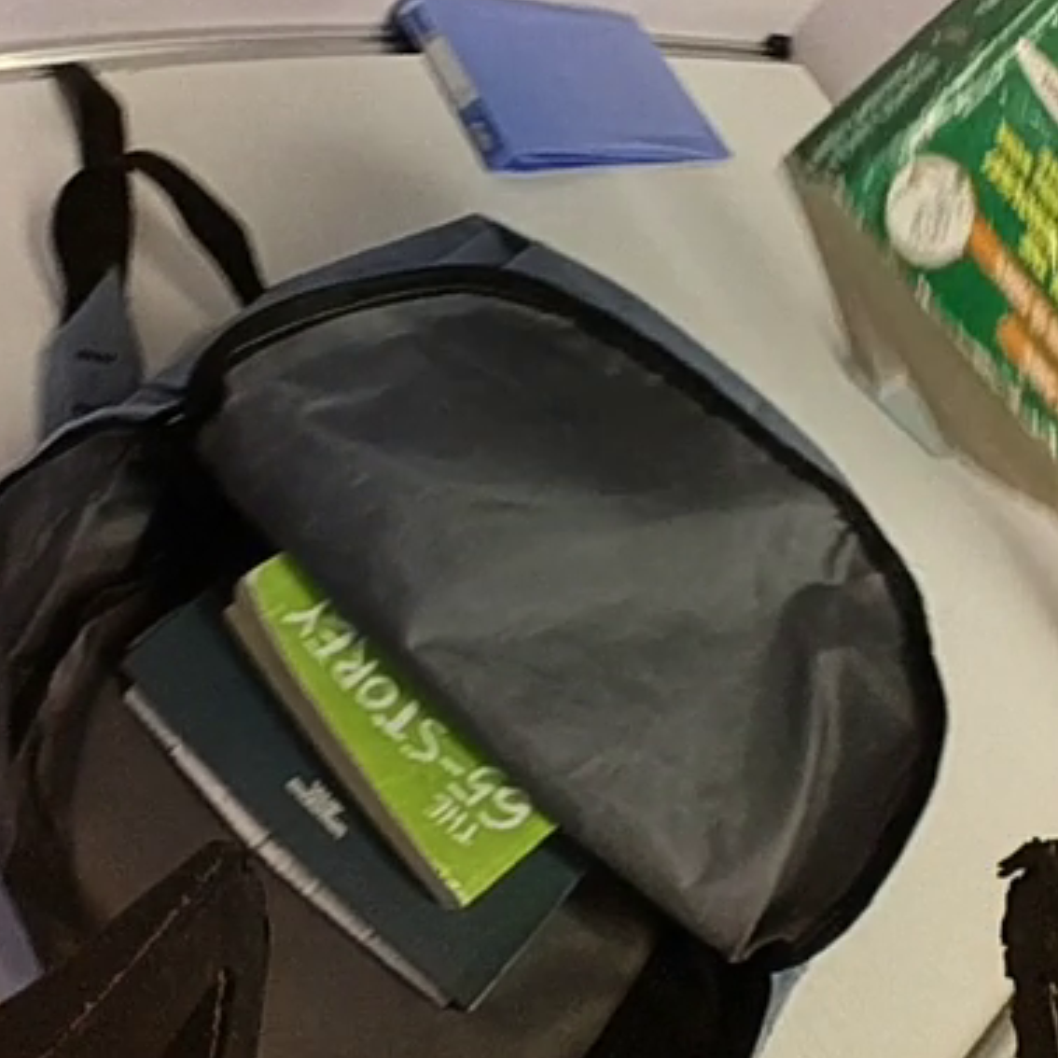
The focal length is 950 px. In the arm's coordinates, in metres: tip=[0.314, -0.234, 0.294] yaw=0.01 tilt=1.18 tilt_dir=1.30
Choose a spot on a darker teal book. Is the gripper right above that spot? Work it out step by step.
Darker teal book: pixel (267, 810)
Where the gripper would land: (220, 956)
Offset right in the image ~ 0.003 m
Offset up in the image ~ 0.052 m
Image right, in the arm's axes = (cos(yaw), sin(yaw)) = (cos(0.01), sin(0.01)) = (1.000, 0.010)
Image up, in the arm's axes = (-sin(yaw), cos(yaw)) = (-0.010, 1.000)
Move = offset right * image right + offset up * image up = 0.003 * (1.000, 0.010) + 0.052 * (-0.010, 1.000) = (0.002, 0.052) m
Goal = tip + move = (0.314, -0.234) + (0.002, 0.052) = (0.316, -0.182) m
Length of the move = sqrt(0.002**2 + 0.052**2) = 0.052 m
Lined up (within 0.02 m)? 0.052 >= 0.02, so no
